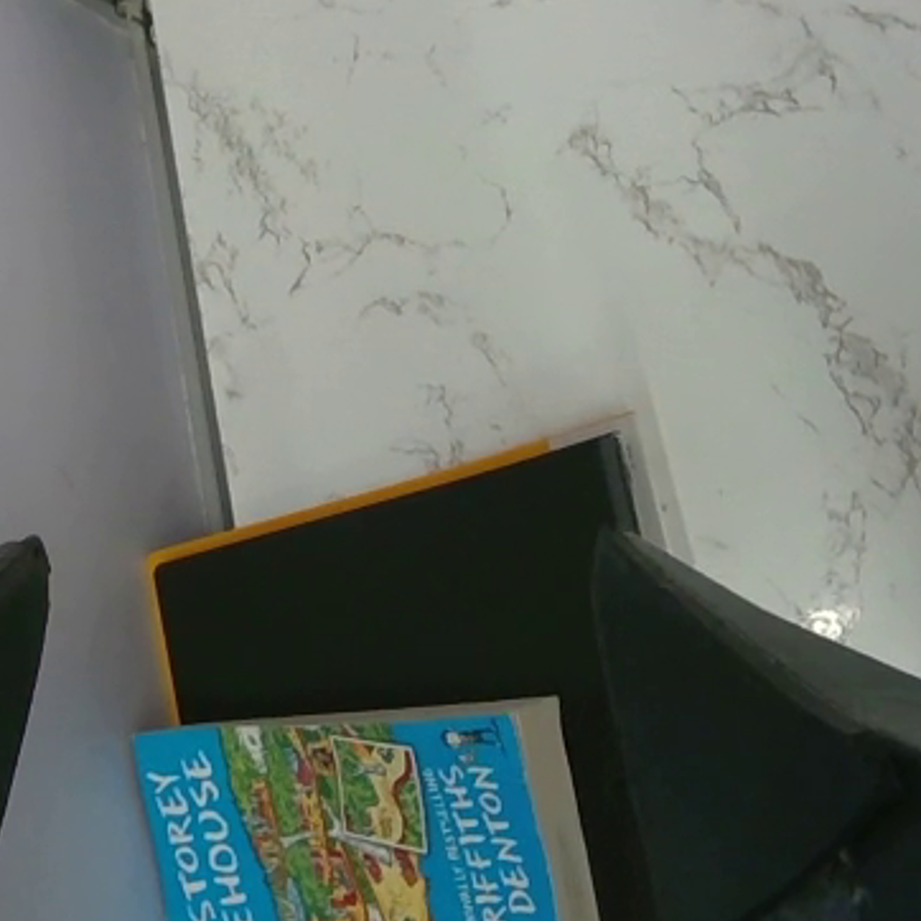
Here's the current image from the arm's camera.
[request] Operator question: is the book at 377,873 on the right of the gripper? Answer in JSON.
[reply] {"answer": true}
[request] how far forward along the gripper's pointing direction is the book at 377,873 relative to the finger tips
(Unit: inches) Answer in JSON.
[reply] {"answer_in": 1.0}
